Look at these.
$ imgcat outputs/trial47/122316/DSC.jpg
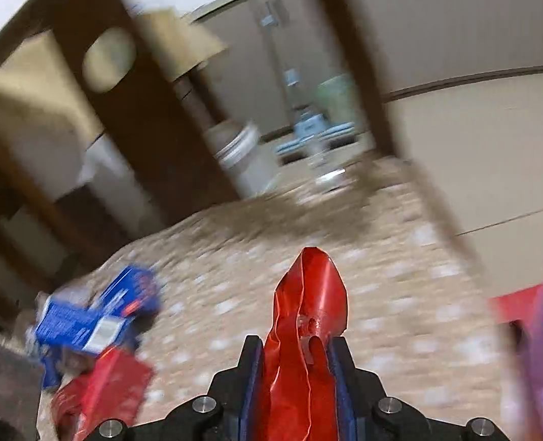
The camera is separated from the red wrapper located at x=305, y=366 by 96 mm.
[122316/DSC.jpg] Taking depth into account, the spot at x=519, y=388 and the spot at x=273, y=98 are 1456 mm apart.
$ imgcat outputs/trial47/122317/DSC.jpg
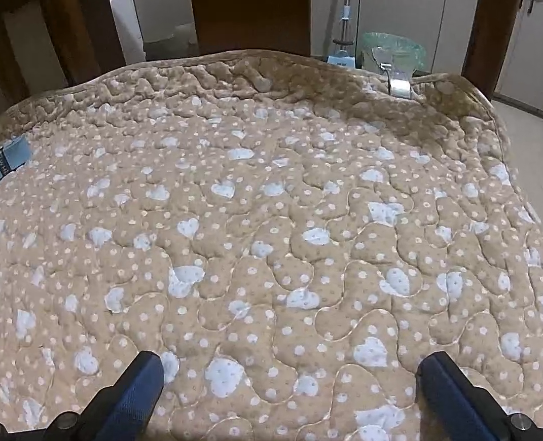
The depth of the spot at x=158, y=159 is 197 mm.
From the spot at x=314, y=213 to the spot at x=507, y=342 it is 106 mm.
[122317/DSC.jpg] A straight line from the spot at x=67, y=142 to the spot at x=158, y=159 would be 128 mm long.
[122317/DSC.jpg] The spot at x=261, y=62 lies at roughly 229 mm from the camera.
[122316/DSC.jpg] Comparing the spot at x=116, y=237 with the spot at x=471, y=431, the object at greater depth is the spot at x=116, y=237.
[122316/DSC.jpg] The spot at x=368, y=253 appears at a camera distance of 220 mm.
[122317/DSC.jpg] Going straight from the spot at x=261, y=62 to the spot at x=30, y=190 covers 210 mm.
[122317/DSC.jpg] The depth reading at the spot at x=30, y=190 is 195 mm.
